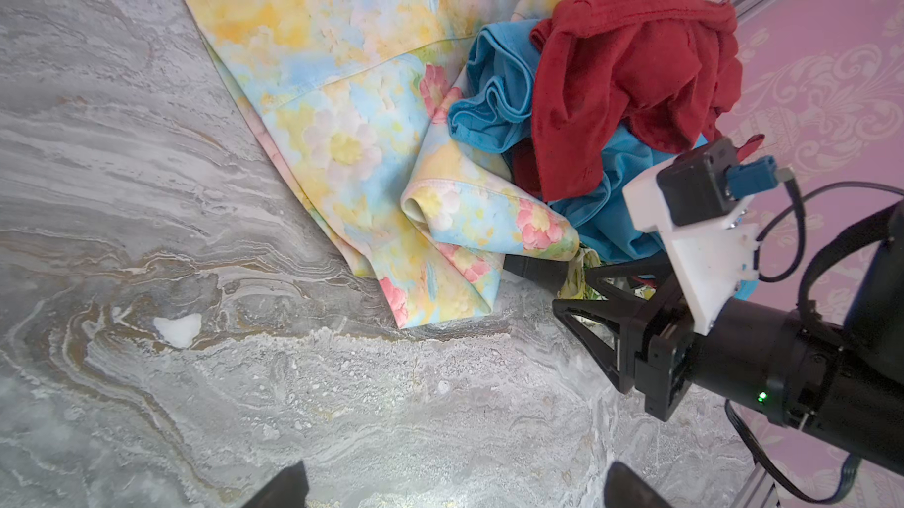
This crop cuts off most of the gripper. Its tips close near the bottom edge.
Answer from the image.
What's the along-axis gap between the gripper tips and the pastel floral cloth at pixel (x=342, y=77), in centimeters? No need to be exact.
approx. 21 cm
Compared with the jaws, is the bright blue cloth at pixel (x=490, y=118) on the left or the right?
right
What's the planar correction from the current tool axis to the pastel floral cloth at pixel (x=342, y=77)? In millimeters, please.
left 77 mm; up 109 mm
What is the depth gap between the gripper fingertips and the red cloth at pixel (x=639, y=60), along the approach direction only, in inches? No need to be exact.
approx. 9 in
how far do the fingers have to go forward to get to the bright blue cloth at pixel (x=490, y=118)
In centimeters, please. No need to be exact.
approx. 22 cm
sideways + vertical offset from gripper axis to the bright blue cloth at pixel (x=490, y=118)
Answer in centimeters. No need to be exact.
right 3 cm; up 8 cm
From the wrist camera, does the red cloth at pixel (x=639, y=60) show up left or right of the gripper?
right
